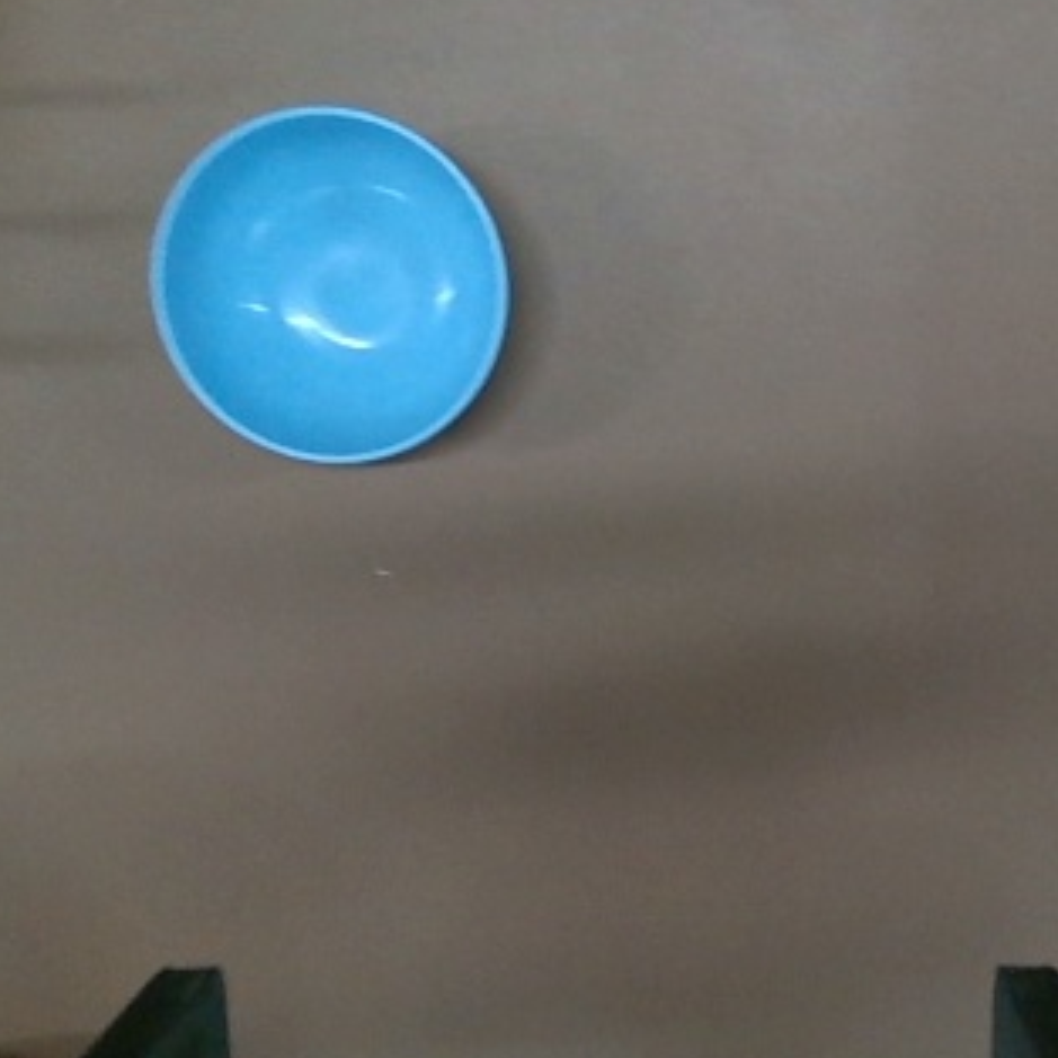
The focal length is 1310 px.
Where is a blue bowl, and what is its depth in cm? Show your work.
Pixel: (329, 258)
Opposite edges: (153, 285), (508, 285)
Apparent size = 508 − 153 = 355 px
Real size ≈ 13.6 cm
Distance = focal length × real size ÷ apparent size = 1310 × 13.6 ÷ 355 = 50.2 cm
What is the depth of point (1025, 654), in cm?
58.6
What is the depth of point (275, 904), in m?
0.605
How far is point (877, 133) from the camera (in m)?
0.543
